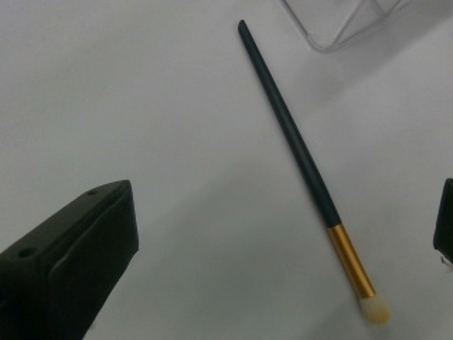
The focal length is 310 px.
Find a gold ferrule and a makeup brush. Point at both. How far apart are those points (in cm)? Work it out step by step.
Gold ferrule: pixel (339, 237), depth ~ 14.3 cm
Makeup brush: pixel (374, 308), depth ~ 14.4 cm
Gap across the image ~ 3.8 cm
Depth gap = 14.4 - 14.3 = 0.1 cm
Distance = sqrt(gap across the image**2 + depth gap**2) = sqrt(3.8**2 + 0.1**2) = 3.8 cm
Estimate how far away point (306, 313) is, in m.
0.142
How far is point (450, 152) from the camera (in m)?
0.158
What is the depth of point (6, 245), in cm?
13.4
